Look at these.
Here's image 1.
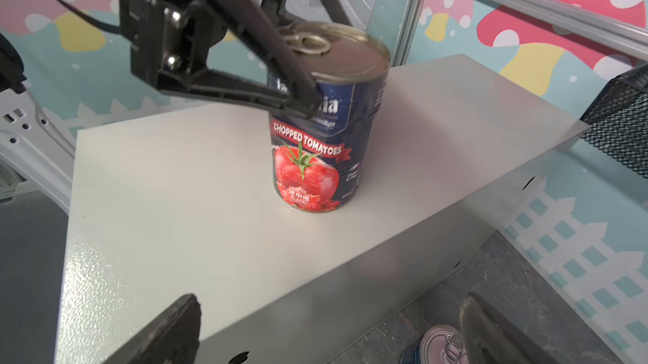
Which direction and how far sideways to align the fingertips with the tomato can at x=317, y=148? 0.006 metres to the left
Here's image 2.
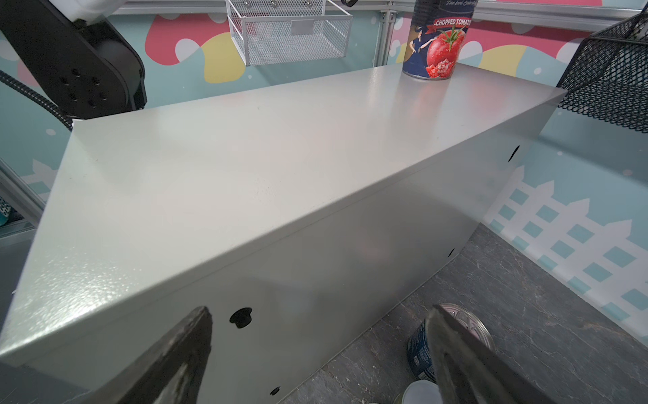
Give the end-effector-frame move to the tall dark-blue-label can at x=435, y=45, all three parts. 0.158 metres to the right / 0.115 metres up / 0.287 metres forward
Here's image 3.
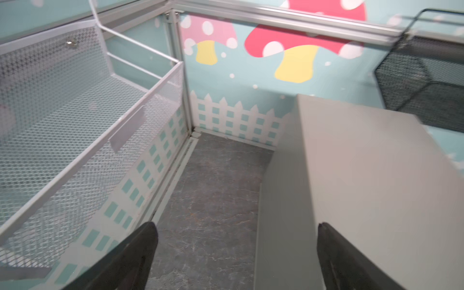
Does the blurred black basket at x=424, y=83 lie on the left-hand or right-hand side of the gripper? Right
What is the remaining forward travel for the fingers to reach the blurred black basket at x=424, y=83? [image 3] 0.206 metres
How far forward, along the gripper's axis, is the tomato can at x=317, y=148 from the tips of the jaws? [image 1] 0.086 metres
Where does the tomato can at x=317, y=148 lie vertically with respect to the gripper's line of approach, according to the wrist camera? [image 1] 0.021 metres up
